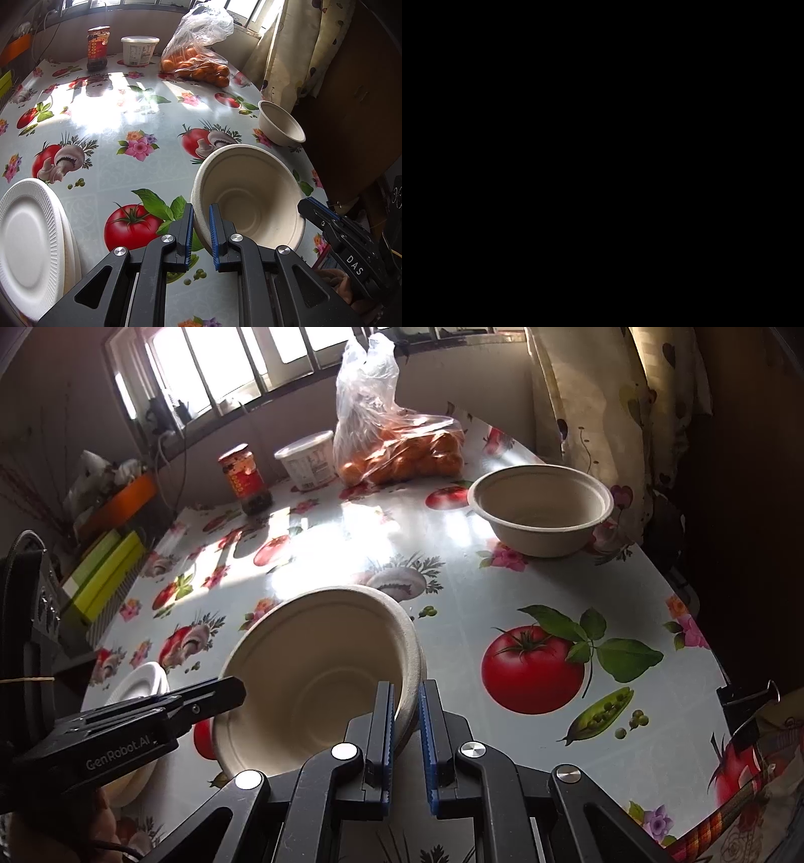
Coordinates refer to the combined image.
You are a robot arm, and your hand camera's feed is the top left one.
[request] please estimate depth for the matte pulp-fibre bowl @ (249, 199)
[reply] Roughly 0.184 m.
[request] What distance separates the point at (201, 69) from the camera?
[reply] Roughly 0.355 m.
[request] The point at (157, 86) — depth?
[reply] Roughly 0.306 m.
[request] Which has the larger depth value, the point at (224, 228) or the point at (244, 74)?
[reply] The point at (244, 74).
[request] Estimate depth: the point at (193, 84).
[reply] Roughly 0.362 m.
[request] farther from camera: the point at (290, 157) or the point at (322, 114)?
[reply] The point at (322, 114).
[request] How far do you reckon the matte pulp-fibre bowl @ (249, 199) is from the point at (157, 86)?
[reply] Roughly 0.300 m.
